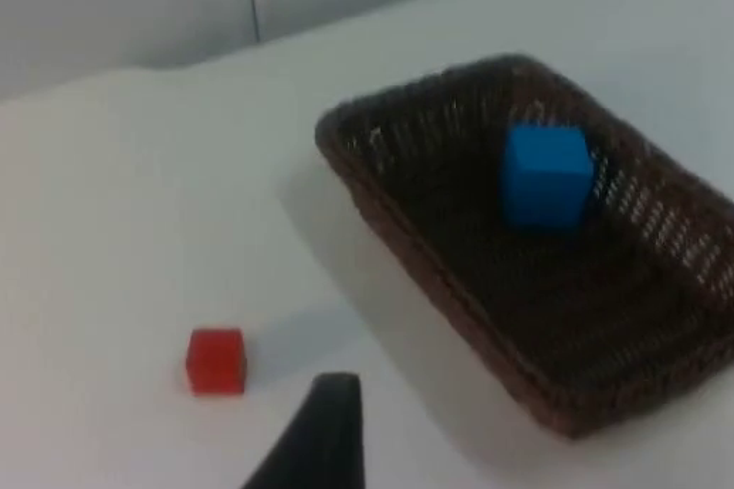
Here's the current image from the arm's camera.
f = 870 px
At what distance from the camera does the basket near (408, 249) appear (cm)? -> Around 50.2cm
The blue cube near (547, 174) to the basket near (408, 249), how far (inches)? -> Around 4.5in
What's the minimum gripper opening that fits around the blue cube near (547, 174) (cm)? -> Around 6.4cm
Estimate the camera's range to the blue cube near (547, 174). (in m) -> Around 0.557m
